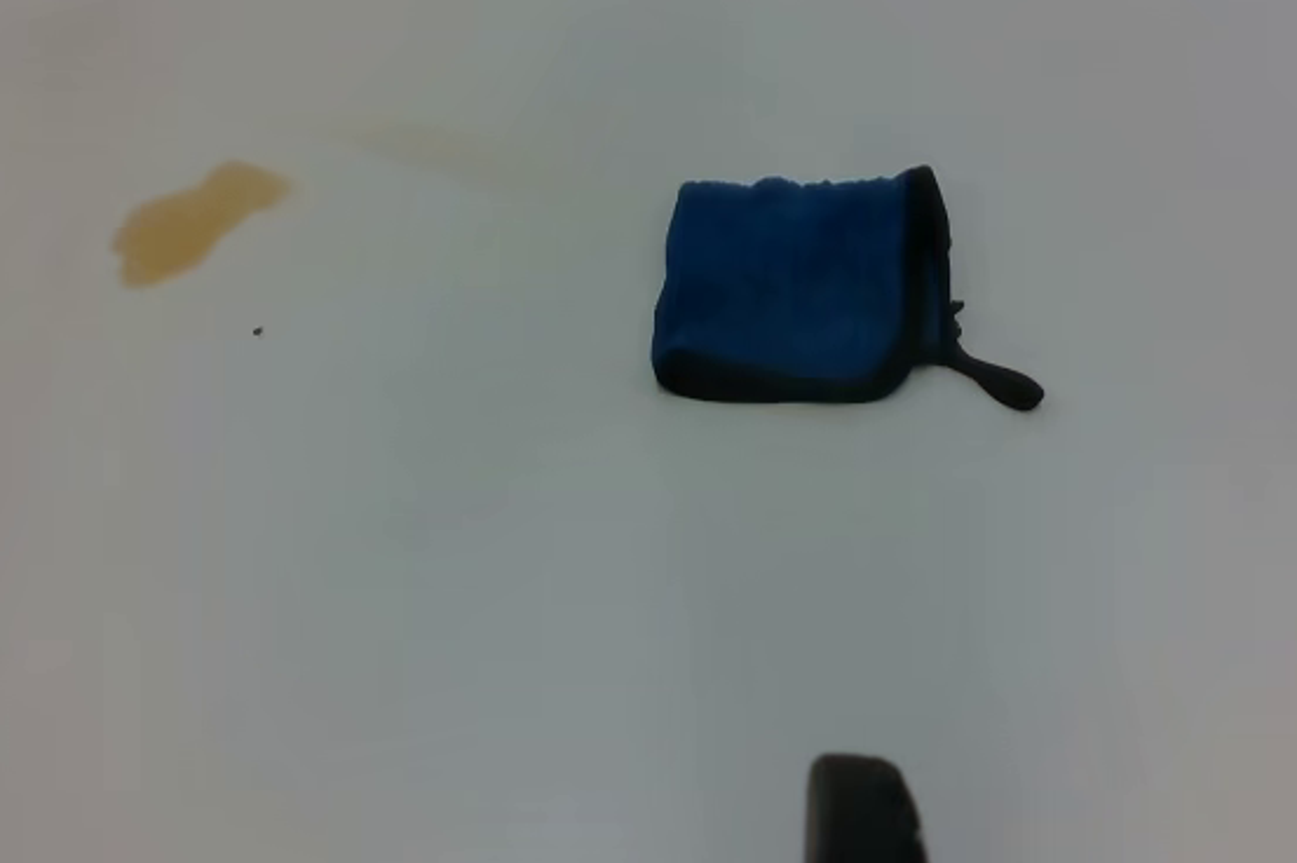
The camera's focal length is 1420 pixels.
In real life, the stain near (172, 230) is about 8 centimeters long.
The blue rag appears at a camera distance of 58 centimeters.
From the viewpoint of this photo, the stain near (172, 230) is 63 centimeters away.
